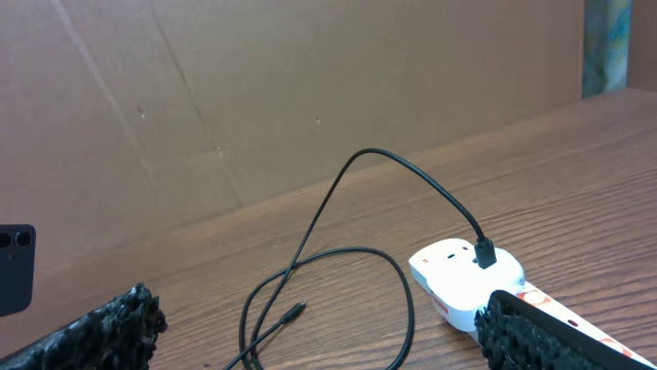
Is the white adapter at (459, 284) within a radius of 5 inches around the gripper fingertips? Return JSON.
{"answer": false}
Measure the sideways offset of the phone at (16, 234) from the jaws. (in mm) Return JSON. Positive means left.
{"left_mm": 256}
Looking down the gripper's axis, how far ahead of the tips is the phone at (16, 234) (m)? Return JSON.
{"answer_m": 0.157}
